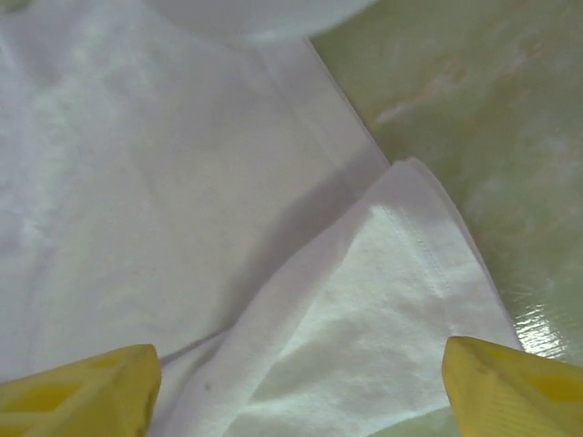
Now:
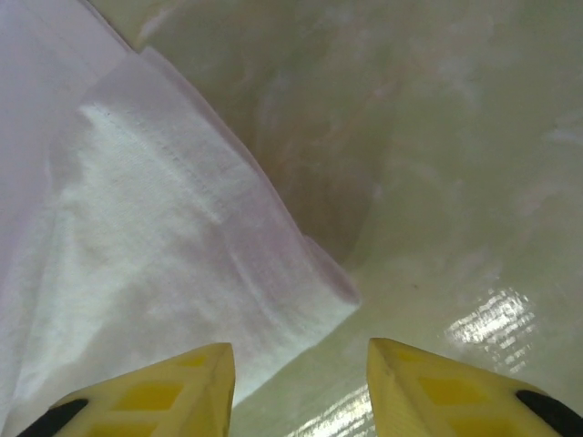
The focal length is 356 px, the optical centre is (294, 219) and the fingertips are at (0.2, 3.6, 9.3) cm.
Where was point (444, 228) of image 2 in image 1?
out of view
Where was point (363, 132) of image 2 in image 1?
[552, 238]
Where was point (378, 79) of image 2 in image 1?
[576, 201]
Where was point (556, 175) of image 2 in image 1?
out of view
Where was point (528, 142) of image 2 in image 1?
out of view
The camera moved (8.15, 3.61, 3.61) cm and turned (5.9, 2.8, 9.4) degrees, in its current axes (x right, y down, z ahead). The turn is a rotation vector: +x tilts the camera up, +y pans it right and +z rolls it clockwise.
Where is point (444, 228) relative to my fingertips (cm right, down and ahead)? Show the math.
Same point in image 1: out of view, so can't triangulate
Estimated depth ≈ 11.8 cm
Right of the camera = (x − centre x) × depth ÷ focal length = (444 − 294) × 11.8 ÷ 356 = 5.0 cm
Down from the camera = (y − centre y) × depth ÷ focal length = (228 − 219) × 11.8 ÷ 356 = 0.3 cm
Offset = (right, down, depth) − fingertips = (5.0, 0.3, 11.8) − (0.2, 3.6, 9.3) = (4.8, -3.3, 2.5) cm
Would the fingertips close on that exact spot? no
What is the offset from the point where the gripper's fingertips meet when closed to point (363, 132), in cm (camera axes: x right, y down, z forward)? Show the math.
Same point in image 1: (552, 238)
Lens distortion: small
Without the rotation = (552, 238) rotated by (-5.9, -2.8, -9.4) degrees = (530, 234)
Parallax in x = 530 − 363 = 167 px
Pixels from centre = 530 − 294 = 236 px
Depth = (focal length × move right − pixels from centre × move ahead) ÷ parallax = (356 × 8.15 − 236 × 3.61) ÷ 167 = (2901.4 − 851.96) ÷ 167 = 2049.44 ÷ 167 = 12.3 cm
Right of the camera = (x − centre x) × depth ÷ focal length = (363 − 294) × 12.3 ÷ 356 = 2.4 cm
Down from the camera = (y − centre y) × depth ÷ focal length = (132 − 219) × 12.3 ÷ 356 = -3.0 cm
Offset = (right, down, depth) − fingertips = (2.4, -3.0, 12.3) − (0.2, 3.6, 9.3) = (2.2, -6.6, 3.0) cm
Would the fingertips close on that exact spot? no
